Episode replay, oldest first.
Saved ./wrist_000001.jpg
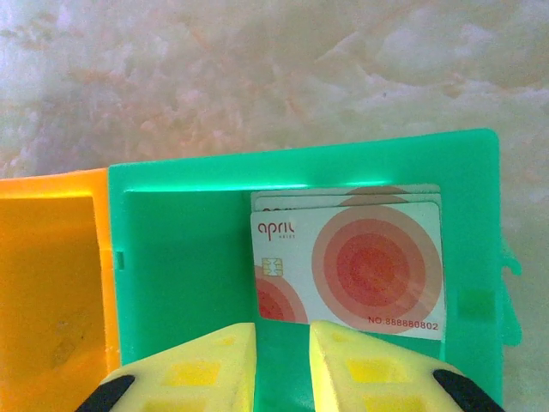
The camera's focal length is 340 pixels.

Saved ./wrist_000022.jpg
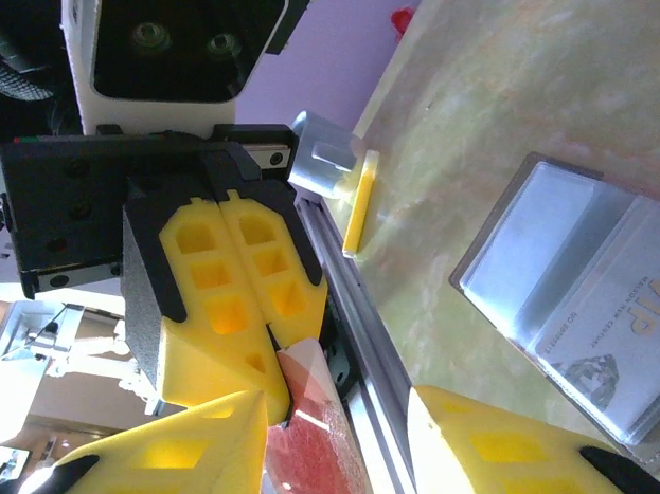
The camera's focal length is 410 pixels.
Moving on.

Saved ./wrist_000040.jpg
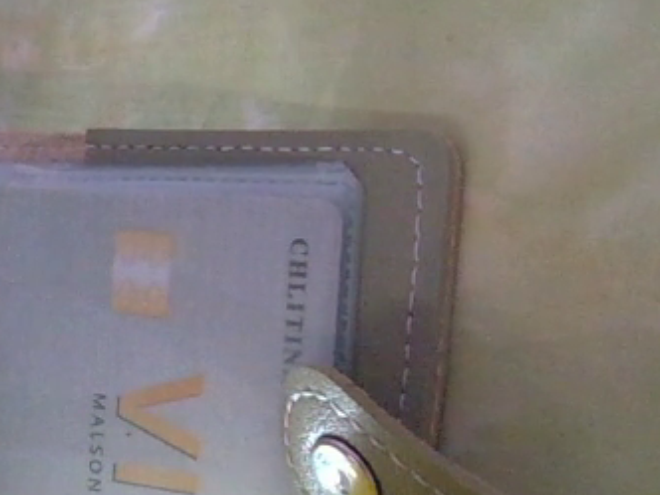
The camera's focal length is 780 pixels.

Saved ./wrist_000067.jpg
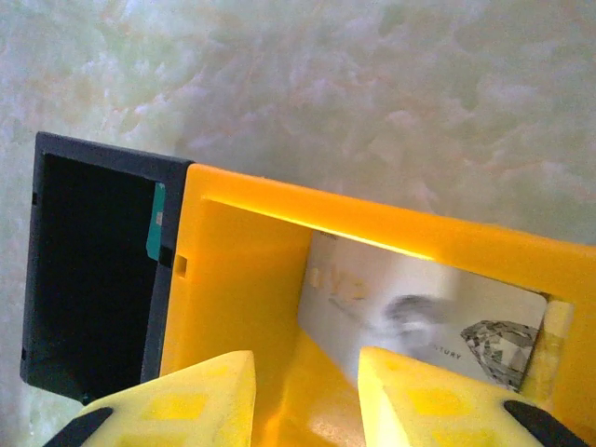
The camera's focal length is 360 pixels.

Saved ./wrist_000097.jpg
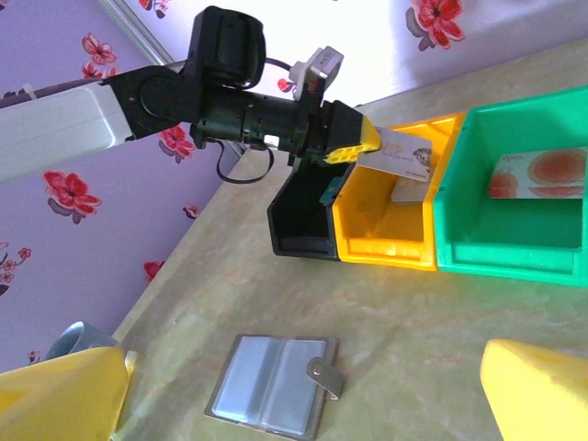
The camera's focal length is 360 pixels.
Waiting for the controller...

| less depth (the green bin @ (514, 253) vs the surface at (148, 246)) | The green bin @ (514, 253). |
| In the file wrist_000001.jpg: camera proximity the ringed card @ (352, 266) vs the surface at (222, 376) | The surface at (222, 376). |
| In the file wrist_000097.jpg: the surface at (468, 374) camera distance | 11.6 inches. |
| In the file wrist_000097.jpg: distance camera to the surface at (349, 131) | 15.1 inches. |
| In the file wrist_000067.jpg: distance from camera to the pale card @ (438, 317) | 5.5 inches. |
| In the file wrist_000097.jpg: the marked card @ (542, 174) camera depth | 14.1 inches. |
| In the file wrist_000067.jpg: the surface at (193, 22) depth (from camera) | 9.2 inches. |
